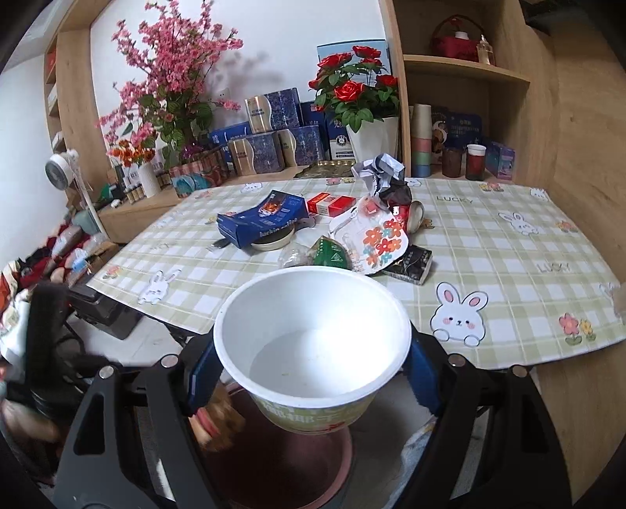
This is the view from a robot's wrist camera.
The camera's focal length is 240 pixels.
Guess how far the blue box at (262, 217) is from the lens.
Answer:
0.465 metres.
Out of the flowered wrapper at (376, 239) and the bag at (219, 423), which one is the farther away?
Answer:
The flowered wrapper.
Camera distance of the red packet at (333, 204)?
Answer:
0.478 metres.
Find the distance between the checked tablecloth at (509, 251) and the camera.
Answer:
0.312 metres.
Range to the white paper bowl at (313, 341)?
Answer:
0.140 metres.
